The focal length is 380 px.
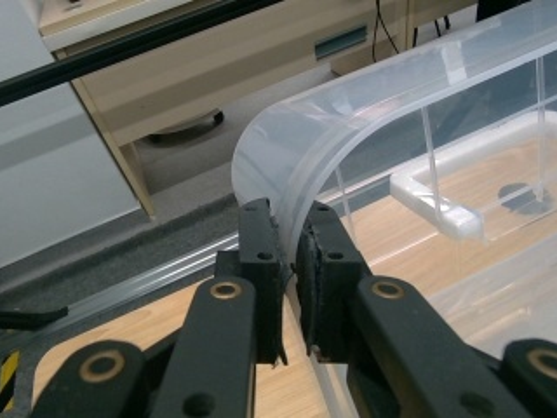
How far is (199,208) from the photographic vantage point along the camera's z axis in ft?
4.82

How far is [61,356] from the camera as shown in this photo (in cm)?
37.8

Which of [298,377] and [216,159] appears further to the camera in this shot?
[216,159]

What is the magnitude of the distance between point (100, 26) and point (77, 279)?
0.85m

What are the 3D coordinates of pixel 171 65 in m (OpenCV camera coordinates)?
(-0.348, -0.465, 1.193)

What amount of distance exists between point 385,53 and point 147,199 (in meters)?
1.10

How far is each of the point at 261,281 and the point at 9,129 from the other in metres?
1.28

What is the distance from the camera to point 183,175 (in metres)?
1.64

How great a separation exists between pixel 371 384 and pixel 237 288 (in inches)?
1.21

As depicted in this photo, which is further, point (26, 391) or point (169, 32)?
point (26, 391)

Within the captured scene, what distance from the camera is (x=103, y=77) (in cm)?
112.0

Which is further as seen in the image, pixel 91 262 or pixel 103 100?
pixel 91 262

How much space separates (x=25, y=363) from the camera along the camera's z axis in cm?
107.3

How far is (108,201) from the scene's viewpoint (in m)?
1.33

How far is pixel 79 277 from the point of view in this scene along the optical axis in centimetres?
130.3

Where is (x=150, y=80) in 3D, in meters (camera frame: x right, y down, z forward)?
(-0.416, -0.415, 1.190)

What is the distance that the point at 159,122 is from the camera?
127.9 centimetres

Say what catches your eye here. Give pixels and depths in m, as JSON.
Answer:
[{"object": "dark frame bar", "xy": [49, 74], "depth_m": 0.755}, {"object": "light cabinet", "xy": [239, 70], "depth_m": 1.305}]
